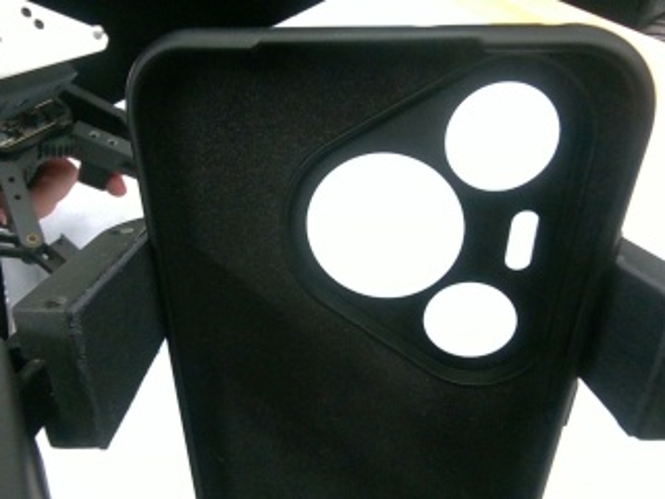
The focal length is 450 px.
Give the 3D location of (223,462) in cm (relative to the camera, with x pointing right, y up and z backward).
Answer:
(-2.4, -4.7, -9.9)

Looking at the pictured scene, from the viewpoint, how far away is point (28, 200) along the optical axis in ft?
0.709

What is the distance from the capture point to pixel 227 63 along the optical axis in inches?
2.87

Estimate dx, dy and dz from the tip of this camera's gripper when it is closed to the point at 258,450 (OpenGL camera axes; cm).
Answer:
(-2.1, -3.7, 1.6)

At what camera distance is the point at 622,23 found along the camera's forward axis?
1.357m

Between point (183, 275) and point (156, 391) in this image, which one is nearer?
point (183, 275)

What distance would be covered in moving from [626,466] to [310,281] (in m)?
0.220

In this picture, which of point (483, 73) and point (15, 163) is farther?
point (15, 163)

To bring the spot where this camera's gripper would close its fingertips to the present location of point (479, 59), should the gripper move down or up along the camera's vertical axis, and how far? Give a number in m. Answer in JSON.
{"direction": "up", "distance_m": 0.036}

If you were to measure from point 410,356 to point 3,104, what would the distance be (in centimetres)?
22.3

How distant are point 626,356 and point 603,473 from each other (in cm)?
18.7

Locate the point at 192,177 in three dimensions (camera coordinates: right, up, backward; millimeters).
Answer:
(-25, 13, -80)

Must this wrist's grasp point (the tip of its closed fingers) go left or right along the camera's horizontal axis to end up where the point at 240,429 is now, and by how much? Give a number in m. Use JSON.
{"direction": "left", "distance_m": 0.025}

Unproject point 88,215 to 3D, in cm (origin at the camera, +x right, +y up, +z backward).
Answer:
(-21.4, 3.0, -38.7)

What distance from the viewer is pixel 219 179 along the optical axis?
0.080 m

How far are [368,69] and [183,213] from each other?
0.134 ft

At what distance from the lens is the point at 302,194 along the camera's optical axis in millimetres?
80

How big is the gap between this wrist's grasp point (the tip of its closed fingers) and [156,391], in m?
0.220

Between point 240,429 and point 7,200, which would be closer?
point 240,429

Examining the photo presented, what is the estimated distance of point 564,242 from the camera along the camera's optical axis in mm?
77

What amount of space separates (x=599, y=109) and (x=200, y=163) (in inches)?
2.55

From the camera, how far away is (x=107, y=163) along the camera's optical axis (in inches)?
10.29

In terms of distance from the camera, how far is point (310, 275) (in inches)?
3.31

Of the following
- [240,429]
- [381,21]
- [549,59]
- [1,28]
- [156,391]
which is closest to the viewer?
[549,59]

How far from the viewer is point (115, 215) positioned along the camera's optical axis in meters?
0.381

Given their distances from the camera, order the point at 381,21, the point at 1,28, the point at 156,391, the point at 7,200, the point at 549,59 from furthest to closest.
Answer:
the point at 381,21, the point at 156,391, the point at 7,200, the point at 1,28, the point at 549,59
